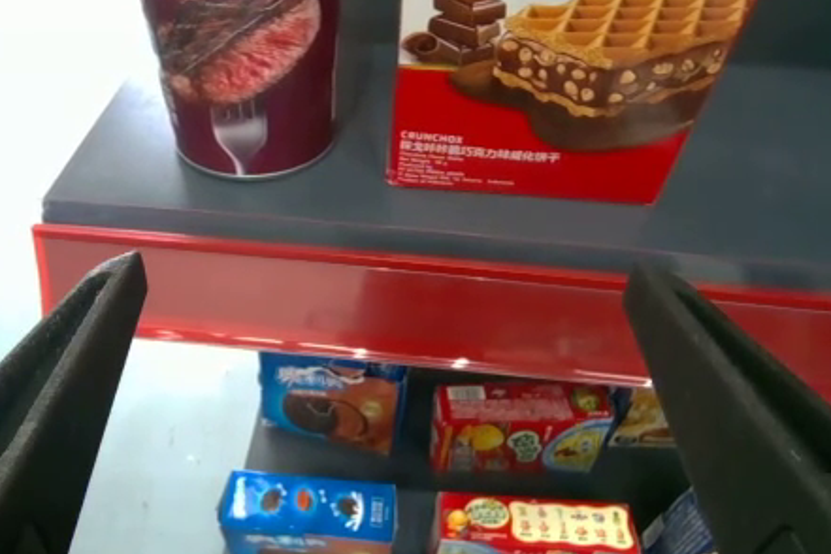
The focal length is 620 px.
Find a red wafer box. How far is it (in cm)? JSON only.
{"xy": [509, 541], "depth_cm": 46.0}
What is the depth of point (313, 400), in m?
0.573
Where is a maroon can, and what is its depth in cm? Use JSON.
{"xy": [245, 21], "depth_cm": 19.4}
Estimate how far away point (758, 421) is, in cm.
8.6
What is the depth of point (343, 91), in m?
0.271
